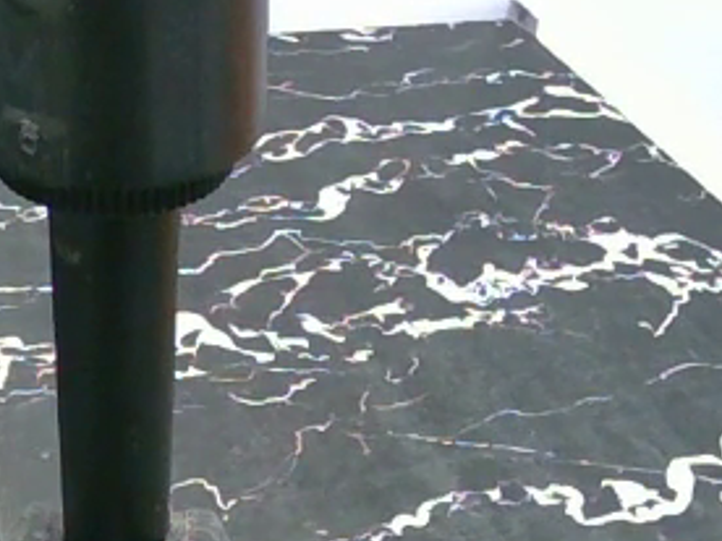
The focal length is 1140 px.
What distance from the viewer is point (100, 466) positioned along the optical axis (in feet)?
0.354

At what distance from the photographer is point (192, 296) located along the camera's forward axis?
51.3 cm

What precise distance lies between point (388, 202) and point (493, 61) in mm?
202

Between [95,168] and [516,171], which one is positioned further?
[516,171]

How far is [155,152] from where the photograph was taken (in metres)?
0.091

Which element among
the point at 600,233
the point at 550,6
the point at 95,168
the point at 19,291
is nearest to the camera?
the point at 95,168

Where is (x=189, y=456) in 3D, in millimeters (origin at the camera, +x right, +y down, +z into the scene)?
(-67, 72, 434)

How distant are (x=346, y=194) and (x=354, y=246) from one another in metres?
0.045

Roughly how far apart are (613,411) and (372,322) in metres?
0.112

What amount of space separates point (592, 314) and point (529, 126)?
0.574 feet

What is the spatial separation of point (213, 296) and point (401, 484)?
0.423 ft

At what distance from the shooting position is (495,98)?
732mm

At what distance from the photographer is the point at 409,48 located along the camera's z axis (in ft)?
2.496

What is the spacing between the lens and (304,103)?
0.674 meters

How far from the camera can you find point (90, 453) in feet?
0.352

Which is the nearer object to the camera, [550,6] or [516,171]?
[516,171]

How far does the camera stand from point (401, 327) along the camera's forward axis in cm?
52.9

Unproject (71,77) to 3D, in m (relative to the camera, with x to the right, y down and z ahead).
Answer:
(-0.022, -0.015, 0.088)

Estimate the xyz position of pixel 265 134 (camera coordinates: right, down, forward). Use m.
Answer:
(-0.055, -0.074, 0.637)

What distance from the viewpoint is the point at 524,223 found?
623mm

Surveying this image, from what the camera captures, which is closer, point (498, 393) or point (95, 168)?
point (95, 168)

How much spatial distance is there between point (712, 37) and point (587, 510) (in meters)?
0.359

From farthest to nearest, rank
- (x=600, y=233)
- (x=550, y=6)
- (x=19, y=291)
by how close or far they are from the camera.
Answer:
(x=550, y=6), (x=600, y=233), (x=19, y=291)
